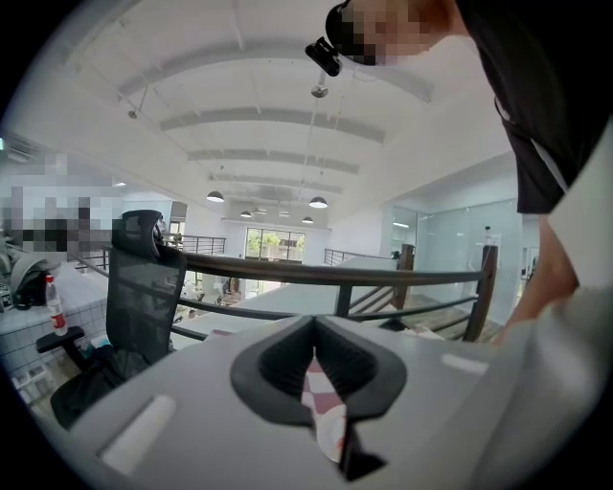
Prompt: is the camera less than 400 cm away from the point at x=370, y=309
Response: yes

Prompt: is the camera less than 200 cm away from the point at x=239, y=157
Response: no

Prompt: is the camera less than 150 cm away from the point at x=247, y=142
Response: no

Prompt: is the camera less than 700 cm away from the point at x=433, y=228
Response: yes

Prompt: is the camera less than 700 cm away from the point at x=187, y=166
Response: yes

Prompt: is the camera less than 900 cm away from the point at x=318, y=245
Response: yes

Prompt: Estimate the camera's range to the point at x=236, y=209. Use cm.
Response: ~563 cm

